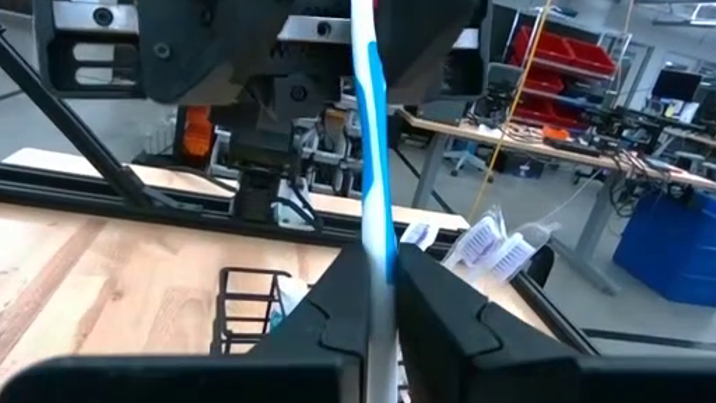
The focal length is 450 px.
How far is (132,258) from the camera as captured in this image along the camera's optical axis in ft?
1.571

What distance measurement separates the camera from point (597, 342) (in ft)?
7.413

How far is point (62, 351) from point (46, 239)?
7.07 inches

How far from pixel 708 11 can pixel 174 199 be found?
6.203 metres

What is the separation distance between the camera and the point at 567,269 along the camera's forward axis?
2.999 metres

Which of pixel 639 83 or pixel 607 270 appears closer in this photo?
pixel 607 270

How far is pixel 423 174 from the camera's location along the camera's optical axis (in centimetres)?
271.6

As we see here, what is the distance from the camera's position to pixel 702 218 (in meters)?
2.703

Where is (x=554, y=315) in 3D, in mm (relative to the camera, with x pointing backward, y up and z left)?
(-568, -139, -240)

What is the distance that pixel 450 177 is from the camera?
13.235 ft

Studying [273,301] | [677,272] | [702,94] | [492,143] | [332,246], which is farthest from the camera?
[702,94]

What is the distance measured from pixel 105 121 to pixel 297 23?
3363mm

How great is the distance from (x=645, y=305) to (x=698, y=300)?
459mm

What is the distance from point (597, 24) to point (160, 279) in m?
5.798

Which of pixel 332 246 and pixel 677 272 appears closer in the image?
pixel 332 246

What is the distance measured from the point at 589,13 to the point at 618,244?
305.8 cm

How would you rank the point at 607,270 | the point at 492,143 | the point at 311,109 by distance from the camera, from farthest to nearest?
1. the point at 607,270
2. the point at 492,143
3. the point at 311,109

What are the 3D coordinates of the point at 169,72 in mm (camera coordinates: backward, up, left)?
(-152, 45, 66)

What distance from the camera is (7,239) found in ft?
1.479

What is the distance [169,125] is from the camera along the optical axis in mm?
2738

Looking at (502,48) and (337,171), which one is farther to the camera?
(502,48)

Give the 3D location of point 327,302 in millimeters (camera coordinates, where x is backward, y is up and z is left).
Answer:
(-74, -16, 5)

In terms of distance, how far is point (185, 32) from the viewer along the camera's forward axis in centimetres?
15.0
